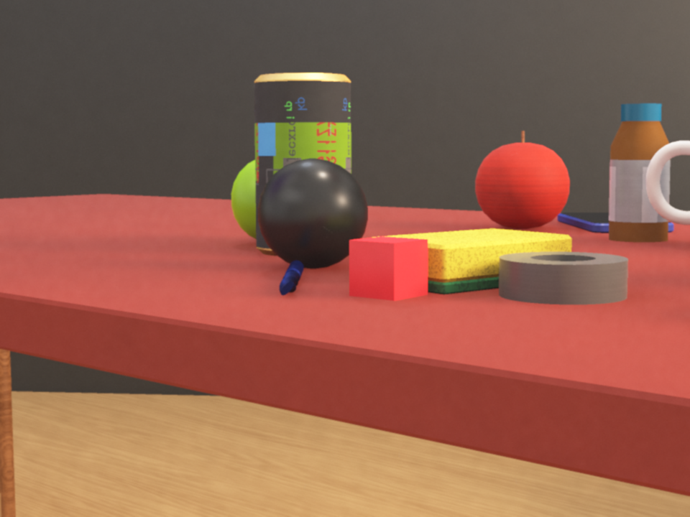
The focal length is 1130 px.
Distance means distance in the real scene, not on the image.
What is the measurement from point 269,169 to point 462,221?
0.366 m

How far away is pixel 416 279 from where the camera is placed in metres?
0.559

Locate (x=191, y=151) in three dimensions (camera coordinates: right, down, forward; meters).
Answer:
(-0.485, -0.340, 3.559)

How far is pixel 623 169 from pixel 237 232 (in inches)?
12.81

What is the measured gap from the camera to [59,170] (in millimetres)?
3615

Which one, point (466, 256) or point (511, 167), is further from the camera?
point (511, 167)

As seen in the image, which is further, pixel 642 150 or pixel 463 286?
pixel 642 150

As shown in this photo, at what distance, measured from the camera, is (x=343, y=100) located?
756 millimetres

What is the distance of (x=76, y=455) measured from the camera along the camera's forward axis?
2.948 meters

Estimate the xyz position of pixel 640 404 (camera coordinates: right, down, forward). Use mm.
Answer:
(91, 45, 346)

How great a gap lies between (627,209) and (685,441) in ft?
1.760

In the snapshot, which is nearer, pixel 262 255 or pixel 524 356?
pixel 524 356

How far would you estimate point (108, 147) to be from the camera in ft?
11.775

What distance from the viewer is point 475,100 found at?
3.441 meters

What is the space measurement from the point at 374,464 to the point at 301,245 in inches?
89.06

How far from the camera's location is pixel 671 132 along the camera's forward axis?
3384 millimetres

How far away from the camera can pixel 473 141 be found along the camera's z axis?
345.4 cm

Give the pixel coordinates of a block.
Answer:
[388,268]
